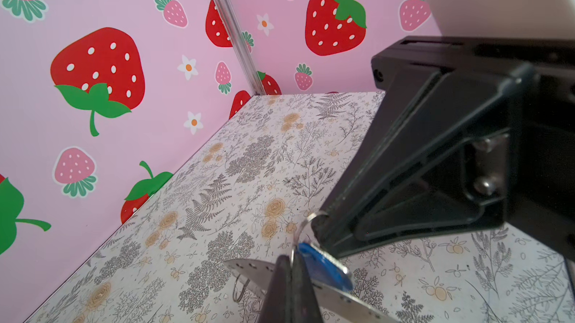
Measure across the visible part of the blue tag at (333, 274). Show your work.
Physical span ~ 2.4 cm
Endpoints: (301, 255), (352, 286)
Span in the image = sqrt((352 - 301)**2 + (286 - 255)**2) = 60 px
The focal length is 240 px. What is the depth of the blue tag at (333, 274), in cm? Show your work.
Distance = focal length * physical span / span in the image = 240 * 2.4 / 60 = 9.6 cm
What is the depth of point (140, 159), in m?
0.602
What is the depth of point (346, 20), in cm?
62.2
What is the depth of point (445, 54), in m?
0.102
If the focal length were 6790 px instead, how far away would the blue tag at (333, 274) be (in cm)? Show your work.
Distance = focal length * physical span / span in the image = 6790 * 2.4 / 60 = 271.6 cm
